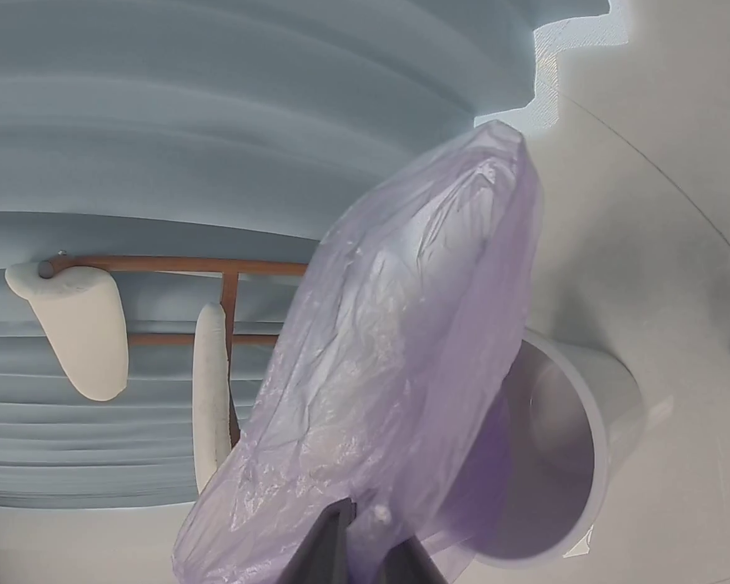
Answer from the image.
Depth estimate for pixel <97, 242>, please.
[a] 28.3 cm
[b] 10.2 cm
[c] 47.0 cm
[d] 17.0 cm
c
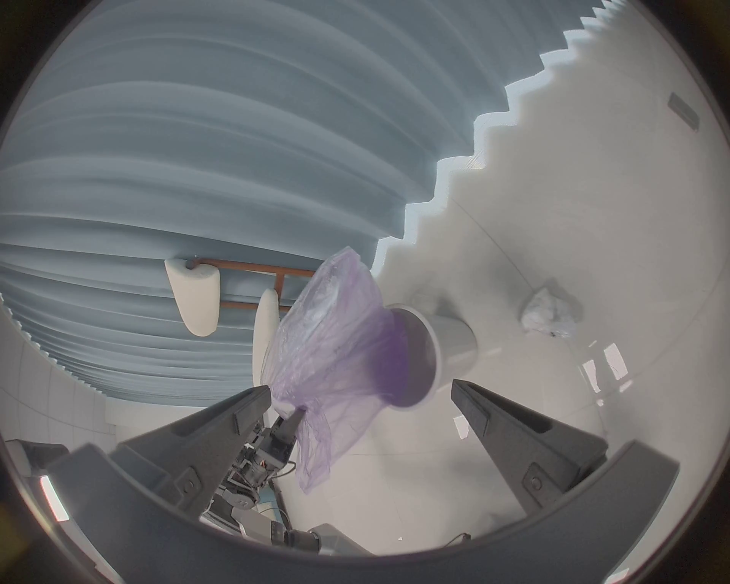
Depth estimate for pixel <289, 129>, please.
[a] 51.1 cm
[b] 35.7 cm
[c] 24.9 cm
b
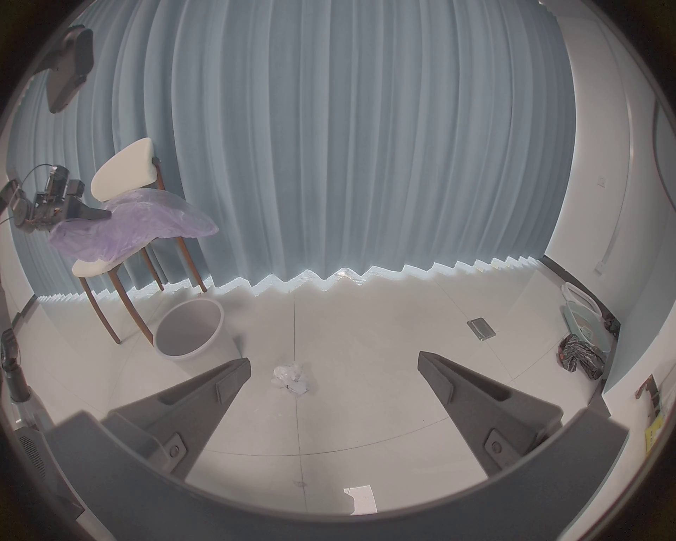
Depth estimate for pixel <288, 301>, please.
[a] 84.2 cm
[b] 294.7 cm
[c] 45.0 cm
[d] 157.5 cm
a
